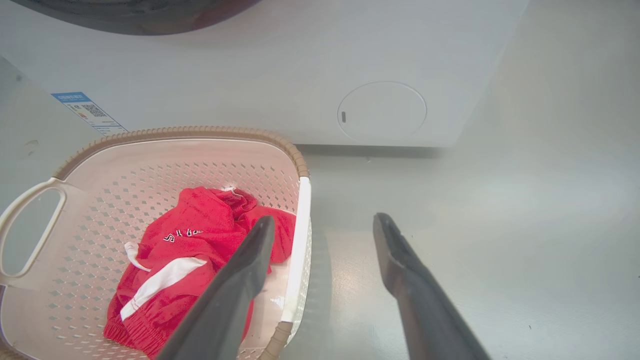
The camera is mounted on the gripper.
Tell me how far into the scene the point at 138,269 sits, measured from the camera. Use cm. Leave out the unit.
26
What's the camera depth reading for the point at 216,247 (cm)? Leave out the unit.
27
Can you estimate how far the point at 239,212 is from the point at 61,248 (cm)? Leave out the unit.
17
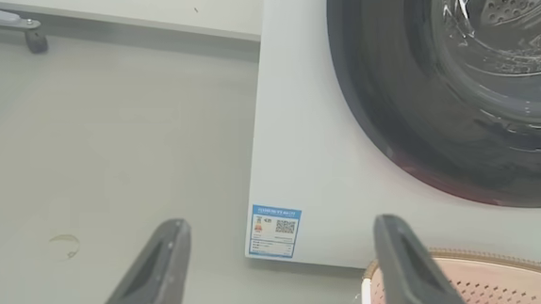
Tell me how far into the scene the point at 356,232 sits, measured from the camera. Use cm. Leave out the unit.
66
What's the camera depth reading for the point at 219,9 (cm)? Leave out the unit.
119
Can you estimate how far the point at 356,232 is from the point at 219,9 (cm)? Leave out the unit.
76
